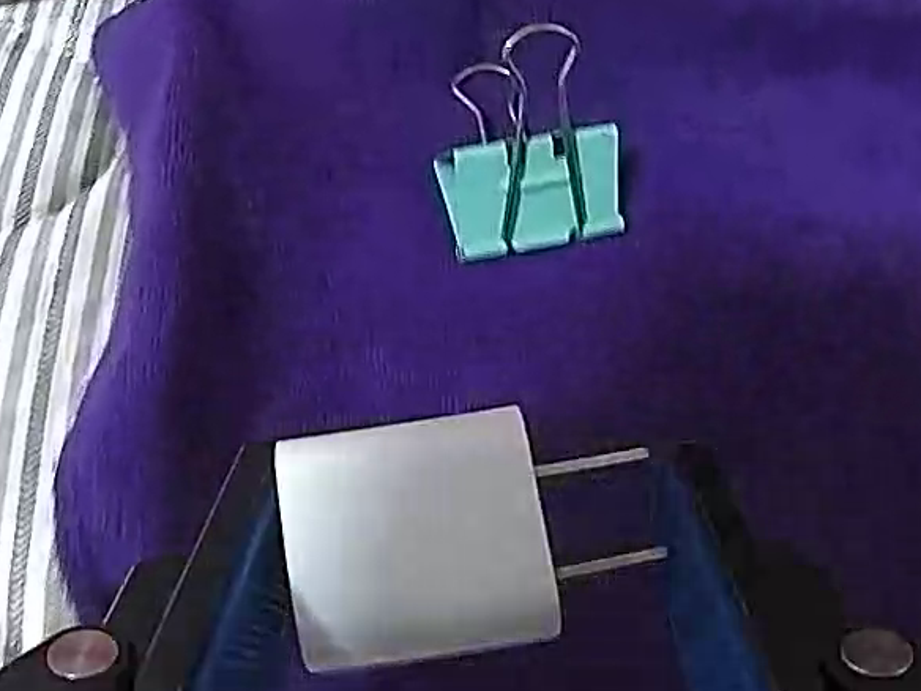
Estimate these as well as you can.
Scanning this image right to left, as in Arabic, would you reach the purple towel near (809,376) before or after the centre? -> Before
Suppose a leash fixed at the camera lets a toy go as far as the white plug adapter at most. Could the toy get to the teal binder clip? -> No
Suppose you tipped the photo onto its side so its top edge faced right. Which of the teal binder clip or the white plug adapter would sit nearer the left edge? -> The white plug adapter
